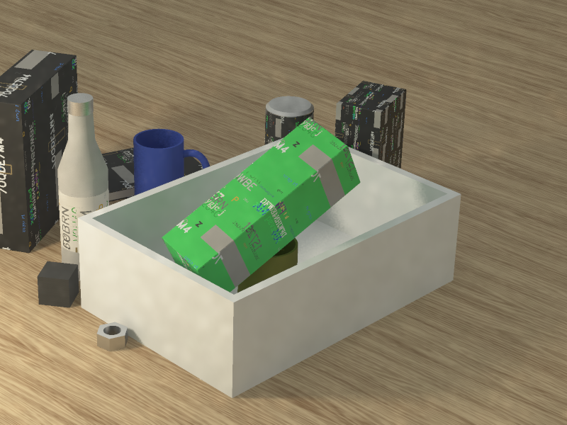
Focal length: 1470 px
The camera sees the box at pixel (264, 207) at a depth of 5.3 feet.
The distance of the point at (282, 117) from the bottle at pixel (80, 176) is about 1.1 feet.
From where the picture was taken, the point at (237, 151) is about 7.1 feet away.
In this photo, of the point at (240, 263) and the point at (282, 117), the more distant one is the point at (282, 117).
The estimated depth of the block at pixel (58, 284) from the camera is 5.7 feet.
